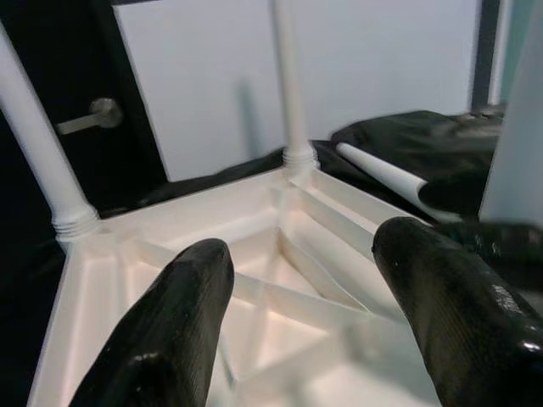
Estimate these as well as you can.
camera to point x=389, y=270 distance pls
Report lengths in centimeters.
9.6

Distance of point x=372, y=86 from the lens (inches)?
31.6

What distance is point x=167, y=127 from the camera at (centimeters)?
68.5

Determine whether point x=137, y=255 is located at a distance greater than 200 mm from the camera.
yes

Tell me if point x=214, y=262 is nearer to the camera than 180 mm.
yes

